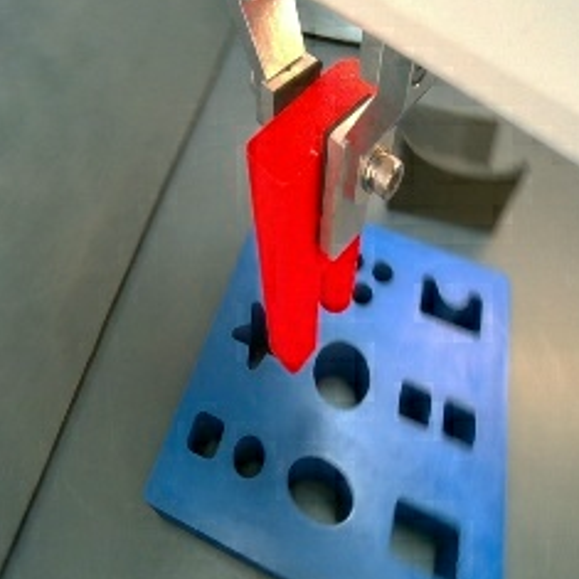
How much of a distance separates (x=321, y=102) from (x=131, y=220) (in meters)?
0.318

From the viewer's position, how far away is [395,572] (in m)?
0.239

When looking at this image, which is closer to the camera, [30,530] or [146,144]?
[30,530]

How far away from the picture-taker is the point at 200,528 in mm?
247

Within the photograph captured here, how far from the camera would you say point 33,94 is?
1.088 feet

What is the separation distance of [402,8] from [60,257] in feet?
1.125

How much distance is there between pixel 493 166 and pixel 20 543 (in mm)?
547

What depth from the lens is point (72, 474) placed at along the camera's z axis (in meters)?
0.306

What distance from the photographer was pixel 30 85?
0.331m

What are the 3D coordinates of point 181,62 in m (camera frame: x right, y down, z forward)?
(-0.136, -0.214, 0.481)

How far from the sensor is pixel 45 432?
306mm

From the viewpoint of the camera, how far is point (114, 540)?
0.287 metres

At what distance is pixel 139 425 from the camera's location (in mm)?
324

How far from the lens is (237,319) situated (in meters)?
0.313

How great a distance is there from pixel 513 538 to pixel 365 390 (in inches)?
5.48

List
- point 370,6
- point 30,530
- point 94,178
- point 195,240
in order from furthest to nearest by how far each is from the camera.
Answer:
point 195,240, point 94,178, point 30,530, point 370,6

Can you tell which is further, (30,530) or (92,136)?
(92,136)

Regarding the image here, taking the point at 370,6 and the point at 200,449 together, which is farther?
the point at 200,449

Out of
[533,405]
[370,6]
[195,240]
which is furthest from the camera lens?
[195,240]

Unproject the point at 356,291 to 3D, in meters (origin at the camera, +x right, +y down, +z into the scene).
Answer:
(0.058, 0.002, 0.339)

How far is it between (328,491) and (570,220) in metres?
0.363

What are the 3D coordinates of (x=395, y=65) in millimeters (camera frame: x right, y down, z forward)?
(27, -42, 96)

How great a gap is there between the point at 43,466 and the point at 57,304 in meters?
0.099
